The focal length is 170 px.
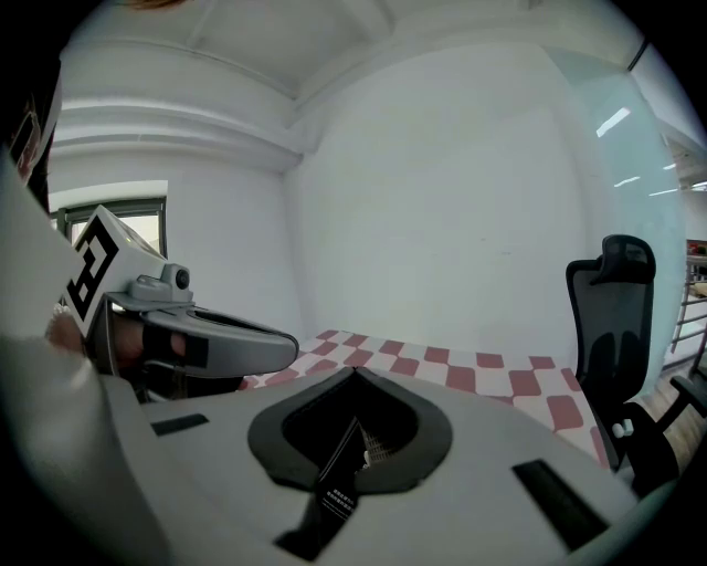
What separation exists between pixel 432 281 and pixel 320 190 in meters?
1.101

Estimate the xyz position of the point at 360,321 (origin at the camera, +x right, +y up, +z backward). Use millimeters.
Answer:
(32, -307, -1296)

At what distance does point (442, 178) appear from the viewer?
79.9cm

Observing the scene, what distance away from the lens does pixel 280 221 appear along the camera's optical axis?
4.919 feet

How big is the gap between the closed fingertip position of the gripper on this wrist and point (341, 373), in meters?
0.011

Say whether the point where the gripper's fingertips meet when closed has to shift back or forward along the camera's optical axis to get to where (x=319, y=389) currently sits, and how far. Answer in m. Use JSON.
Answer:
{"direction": "back", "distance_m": 0.035}

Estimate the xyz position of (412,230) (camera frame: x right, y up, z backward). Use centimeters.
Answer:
(33.8, 31.4, -95.8)

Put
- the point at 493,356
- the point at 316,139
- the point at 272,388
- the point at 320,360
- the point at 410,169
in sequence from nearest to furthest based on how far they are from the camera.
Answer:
the point at 272,388, the point at 493,356, the point at 320,360, the point at 410,169, the point at 316,139

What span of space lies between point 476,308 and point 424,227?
0.567m

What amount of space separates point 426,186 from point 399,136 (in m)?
0.398

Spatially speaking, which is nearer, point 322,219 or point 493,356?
point 493,356

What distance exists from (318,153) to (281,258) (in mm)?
1008

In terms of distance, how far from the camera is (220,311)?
1045mm

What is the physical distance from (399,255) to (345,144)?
0.952m

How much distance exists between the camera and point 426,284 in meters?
0.975

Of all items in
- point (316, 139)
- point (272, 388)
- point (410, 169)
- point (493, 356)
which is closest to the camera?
point (272, 388)

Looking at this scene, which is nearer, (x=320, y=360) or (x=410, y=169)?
(x=320, y=360)

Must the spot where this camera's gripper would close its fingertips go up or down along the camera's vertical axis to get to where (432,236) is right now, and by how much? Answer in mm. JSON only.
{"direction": "up", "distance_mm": 323}

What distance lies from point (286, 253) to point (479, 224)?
1.582 m

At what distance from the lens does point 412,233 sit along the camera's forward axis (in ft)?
3.160

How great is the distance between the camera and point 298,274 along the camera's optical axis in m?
1.600

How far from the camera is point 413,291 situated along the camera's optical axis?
40.46 inches

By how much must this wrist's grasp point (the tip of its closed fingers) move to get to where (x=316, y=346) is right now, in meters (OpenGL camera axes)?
(-0.138, -0.179, -0.464)

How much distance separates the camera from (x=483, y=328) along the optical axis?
83.0 cm

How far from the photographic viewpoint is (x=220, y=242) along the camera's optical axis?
105.1 centimetres

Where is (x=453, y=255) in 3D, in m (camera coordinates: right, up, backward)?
(0.549, 0.150, -0.864)

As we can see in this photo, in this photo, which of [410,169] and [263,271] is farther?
[263,271]
